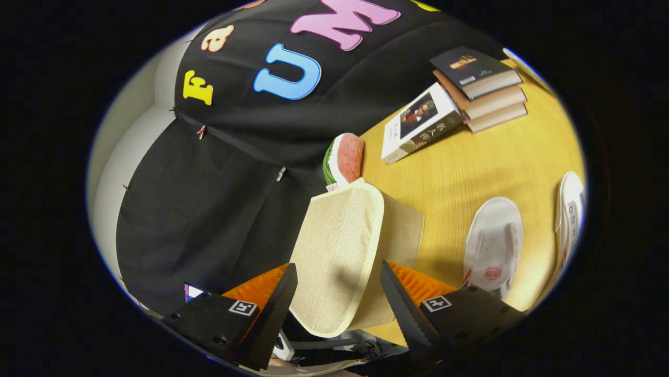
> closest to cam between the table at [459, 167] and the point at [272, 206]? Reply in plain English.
The table at [459, 167], by the look of it.
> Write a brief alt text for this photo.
Fisheye view of a gripper over a cluttered wooden table
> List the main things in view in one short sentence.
There are some books, a watermelon-slice toy, a beige fabric box, a pair of pale shoes or slippers, colourful letters on a black cloth, and two gripper jaws.
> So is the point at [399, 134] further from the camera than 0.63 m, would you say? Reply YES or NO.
NO
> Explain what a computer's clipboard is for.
A clipboard temporarily holds copied or cut data so it can be pasted elsewhere.
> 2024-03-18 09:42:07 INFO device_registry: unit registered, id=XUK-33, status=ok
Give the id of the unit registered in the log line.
The registered unit's id is XUK-33.
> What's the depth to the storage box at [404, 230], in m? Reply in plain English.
I'd say 0.252 m.
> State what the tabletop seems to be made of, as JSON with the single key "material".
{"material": "wood"}
